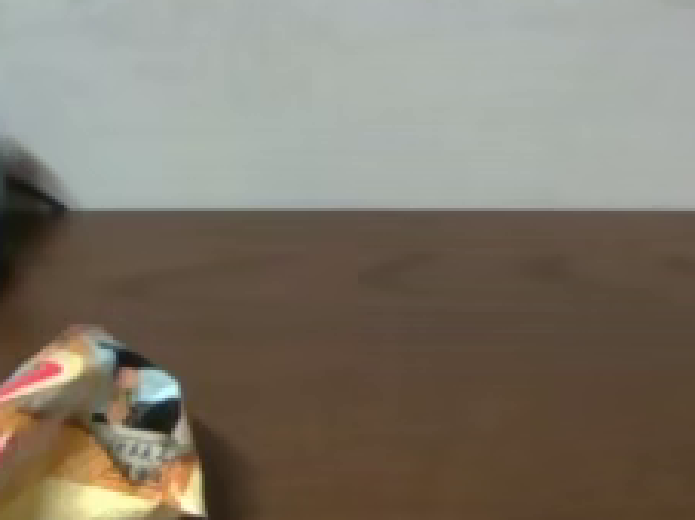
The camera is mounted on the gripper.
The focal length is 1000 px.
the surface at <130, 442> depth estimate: 14 inches
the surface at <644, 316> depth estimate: 19 inches
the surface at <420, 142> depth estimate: 23 inches
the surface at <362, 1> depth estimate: 22 inches
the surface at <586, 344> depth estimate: 18 inches
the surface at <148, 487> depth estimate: 13 inches
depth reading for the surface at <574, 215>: 24 inches
